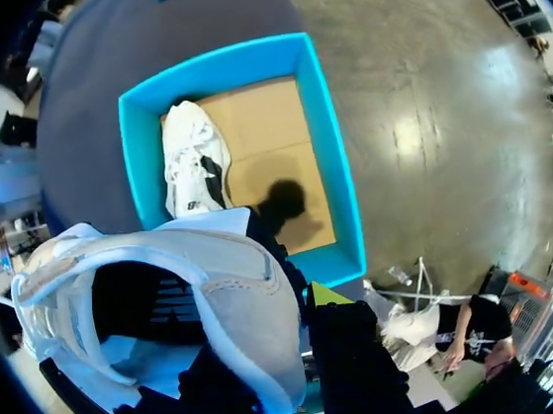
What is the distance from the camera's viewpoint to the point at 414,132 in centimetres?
114.7

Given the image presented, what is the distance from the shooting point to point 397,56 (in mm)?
1030

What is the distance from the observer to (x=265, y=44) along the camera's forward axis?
228 mm

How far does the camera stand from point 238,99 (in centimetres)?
36.0

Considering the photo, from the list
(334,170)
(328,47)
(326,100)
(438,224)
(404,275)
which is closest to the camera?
(326,100)

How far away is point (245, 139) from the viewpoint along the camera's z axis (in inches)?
14.84

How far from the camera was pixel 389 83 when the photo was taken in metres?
1.078

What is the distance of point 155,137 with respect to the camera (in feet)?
1.120

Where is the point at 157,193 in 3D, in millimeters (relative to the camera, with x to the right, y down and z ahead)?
(-208, -24, 322)

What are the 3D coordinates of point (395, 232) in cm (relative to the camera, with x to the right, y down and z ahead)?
(82.1, 18.1, 127.5)

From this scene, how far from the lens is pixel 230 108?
0.364 metres

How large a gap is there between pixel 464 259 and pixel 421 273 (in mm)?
751

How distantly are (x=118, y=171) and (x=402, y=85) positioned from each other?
161.4 centimetres

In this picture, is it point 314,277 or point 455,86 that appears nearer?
point 314,277

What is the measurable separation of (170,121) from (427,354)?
65.75 inches

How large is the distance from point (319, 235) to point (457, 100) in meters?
1.853

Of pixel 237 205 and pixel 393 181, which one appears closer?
pixel 237 205
